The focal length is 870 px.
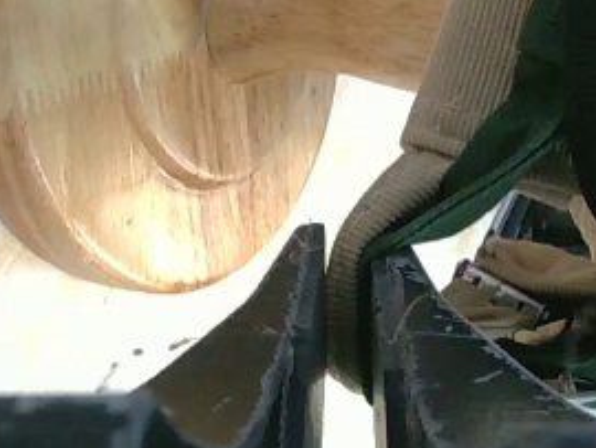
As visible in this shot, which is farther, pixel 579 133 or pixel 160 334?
pixel 160 334

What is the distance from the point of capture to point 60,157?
0.20 metres

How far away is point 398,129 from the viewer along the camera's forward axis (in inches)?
16.05

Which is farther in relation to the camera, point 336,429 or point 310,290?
point 336,429

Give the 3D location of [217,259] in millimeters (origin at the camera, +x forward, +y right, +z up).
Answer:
(260, -24, -10)

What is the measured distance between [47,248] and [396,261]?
0.380ft

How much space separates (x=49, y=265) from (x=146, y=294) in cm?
4.3

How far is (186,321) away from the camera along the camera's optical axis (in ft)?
0.94

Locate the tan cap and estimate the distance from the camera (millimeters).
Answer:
[499,29], 129 millimeters

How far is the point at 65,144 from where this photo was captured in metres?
0.20

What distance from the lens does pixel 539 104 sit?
0.419 feet

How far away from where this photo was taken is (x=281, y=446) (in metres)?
0.07

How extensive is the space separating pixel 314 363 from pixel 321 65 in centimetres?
12.6

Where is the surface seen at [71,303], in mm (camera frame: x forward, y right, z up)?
(238, -60, -21)

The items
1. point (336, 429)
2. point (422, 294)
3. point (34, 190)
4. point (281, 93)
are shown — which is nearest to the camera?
point (422, 294)

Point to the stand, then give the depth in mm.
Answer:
[124, 29], 207 mm

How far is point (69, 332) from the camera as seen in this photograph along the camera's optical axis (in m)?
0.24

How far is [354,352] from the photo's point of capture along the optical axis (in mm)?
133
